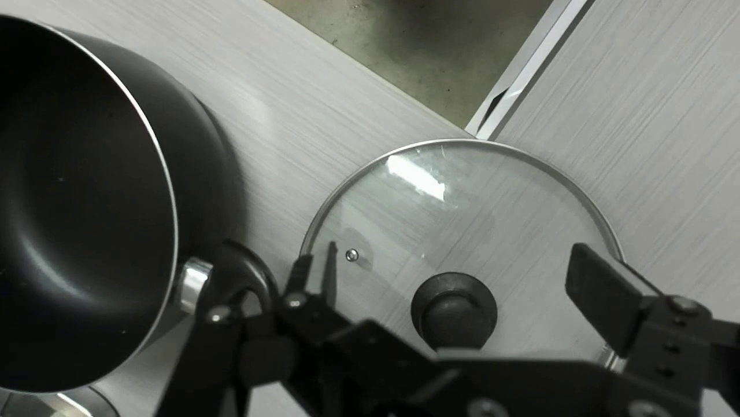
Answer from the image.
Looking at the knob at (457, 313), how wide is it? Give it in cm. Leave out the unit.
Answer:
5.8
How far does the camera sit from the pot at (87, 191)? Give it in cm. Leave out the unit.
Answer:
36.4
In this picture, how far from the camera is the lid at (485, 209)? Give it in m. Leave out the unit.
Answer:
0.313
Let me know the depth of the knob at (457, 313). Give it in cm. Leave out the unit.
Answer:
27.4
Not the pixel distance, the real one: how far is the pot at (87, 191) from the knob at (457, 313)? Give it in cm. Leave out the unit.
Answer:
32.3
